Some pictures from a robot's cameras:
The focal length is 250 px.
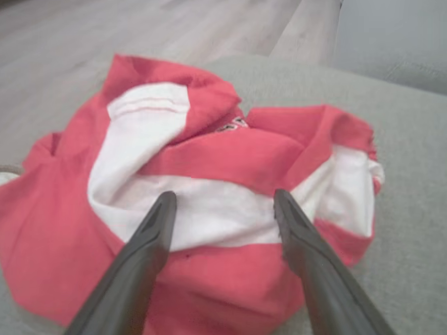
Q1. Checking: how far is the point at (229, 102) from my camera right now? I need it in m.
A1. About 0.13 m.

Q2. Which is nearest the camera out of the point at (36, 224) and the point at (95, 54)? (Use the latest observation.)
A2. The point at (36, 224) is in front.

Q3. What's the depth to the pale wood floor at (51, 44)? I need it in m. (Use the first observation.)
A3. The pale wood floor at (51, 44) sits about 1.08 m away.

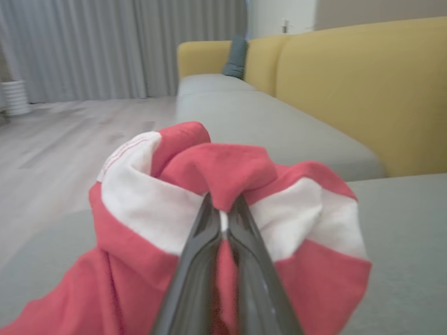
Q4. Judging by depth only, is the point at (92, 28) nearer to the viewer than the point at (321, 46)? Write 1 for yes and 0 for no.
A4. 0

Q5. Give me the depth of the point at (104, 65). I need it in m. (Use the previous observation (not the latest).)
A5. I'd say 0.98 m.

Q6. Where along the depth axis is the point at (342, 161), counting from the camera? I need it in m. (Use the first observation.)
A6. Around 0.11 m.

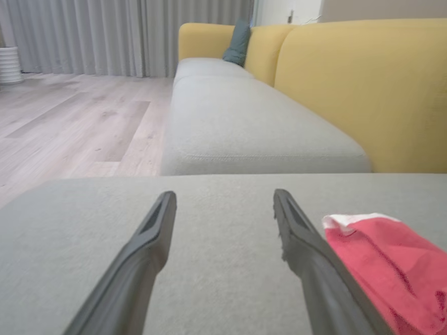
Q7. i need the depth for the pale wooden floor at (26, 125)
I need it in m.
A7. 1.60 m from the camera.

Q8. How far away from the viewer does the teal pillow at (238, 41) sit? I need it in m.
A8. Somewhere near 2.27 m.

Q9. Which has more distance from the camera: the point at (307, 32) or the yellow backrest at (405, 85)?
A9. It's the point at (307, 32).

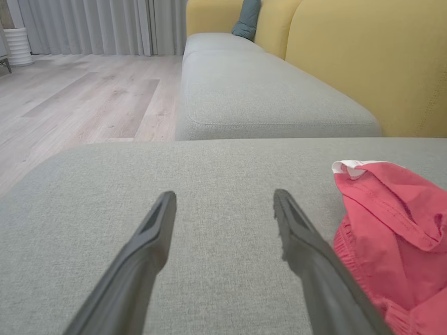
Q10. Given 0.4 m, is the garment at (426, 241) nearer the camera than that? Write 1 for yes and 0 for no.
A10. 1

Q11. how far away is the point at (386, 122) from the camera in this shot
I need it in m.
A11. That's 0.72 m.

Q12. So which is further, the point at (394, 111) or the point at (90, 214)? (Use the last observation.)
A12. The point at (394, 111) is farther.

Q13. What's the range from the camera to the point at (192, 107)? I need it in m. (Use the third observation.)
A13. Around 0.88 m.

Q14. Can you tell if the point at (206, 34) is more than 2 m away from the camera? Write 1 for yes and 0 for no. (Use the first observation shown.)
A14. 0

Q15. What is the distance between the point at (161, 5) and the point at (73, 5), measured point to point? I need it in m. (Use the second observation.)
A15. roughly 1.07 m

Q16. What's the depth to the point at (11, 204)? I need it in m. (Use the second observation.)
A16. Somewhere near 1.10 m.

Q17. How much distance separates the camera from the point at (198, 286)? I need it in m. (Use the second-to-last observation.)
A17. I'd estimate 0.23 m.

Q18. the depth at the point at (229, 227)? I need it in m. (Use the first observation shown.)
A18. It's roughly 0.09 m from the lens.

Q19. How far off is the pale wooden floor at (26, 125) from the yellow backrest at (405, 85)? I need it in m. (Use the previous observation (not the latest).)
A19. Approximately 2.01 m.

